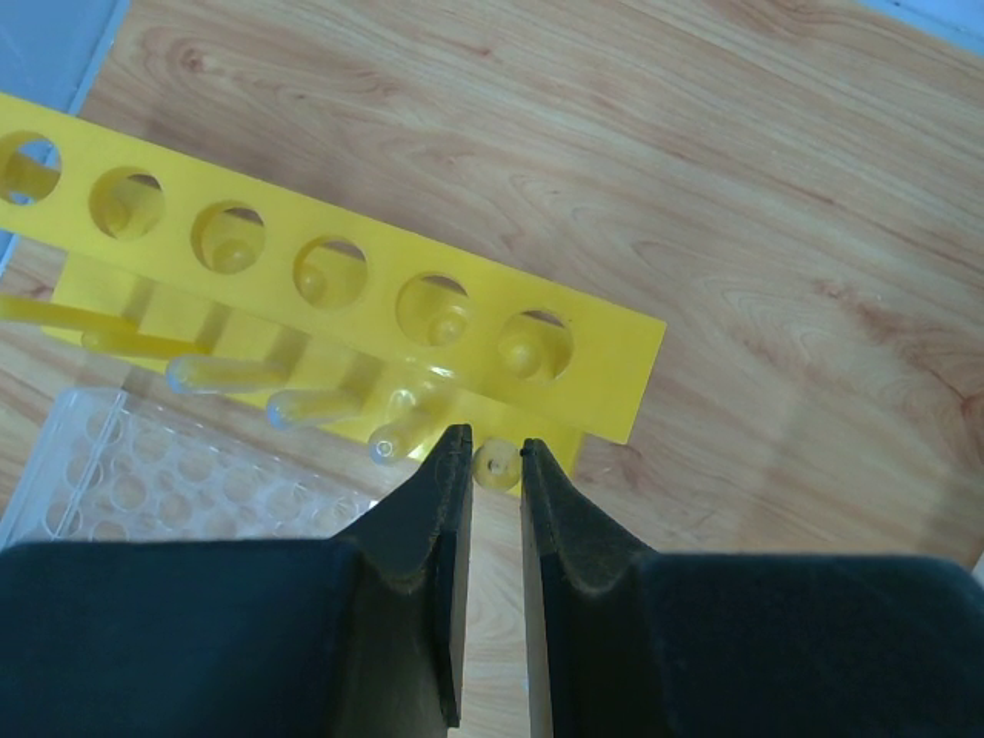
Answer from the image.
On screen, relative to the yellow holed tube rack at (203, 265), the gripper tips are lower.
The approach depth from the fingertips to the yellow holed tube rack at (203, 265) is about 53 millimetres.
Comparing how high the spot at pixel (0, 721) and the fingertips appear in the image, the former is lower.
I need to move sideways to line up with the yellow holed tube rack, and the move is 88 millimetres to the left.
